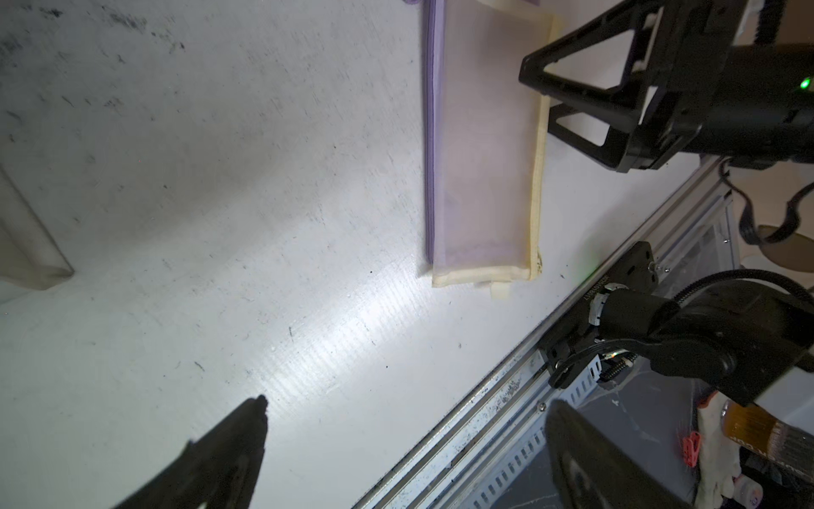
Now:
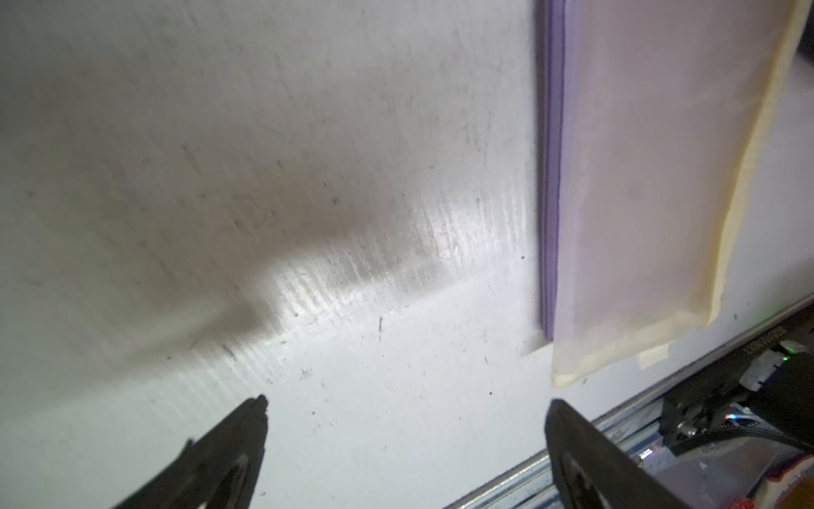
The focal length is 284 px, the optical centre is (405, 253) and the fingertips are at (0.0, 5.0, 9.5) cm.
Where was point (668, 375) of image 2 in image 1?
[534, 329]
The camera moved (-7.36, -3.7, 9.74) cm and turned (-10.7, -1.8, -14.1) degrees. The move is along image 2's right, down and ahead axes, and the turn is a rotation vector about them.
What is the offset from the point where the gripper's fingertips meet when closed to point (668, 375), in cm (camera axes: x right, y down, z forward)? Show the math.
Match in image 1: (534, 329)
Lens distortion: small
Corrected for the turn = (534, 329) rotated by (10.7, 1.8, 14.1) degrees = (524, 304)
Disparity in x = 524 − 668 = -144 px
Pixels from centre = 524 − 405 = 119 px
Depth = (focal length × move right − pixels from centre × move ahead) / disparity = (284 × (-7.36) − 119 × 9.74) / (-144) = (-2090.24 − 1159.06) / (-144) = -3249.3 / (-144) = 22.6 cm
Right of the camera ≈ 21.0 cm
Down from the camera ≈ 9.1 cm
Offset = (right, down, depth) − fingertips = (21.0, 9.1, 22.6) − (0.0, 5.0, 9.5) = (21.0, 4.1, 13.1) cm
If I closed now, would that point be between the fingertips? no
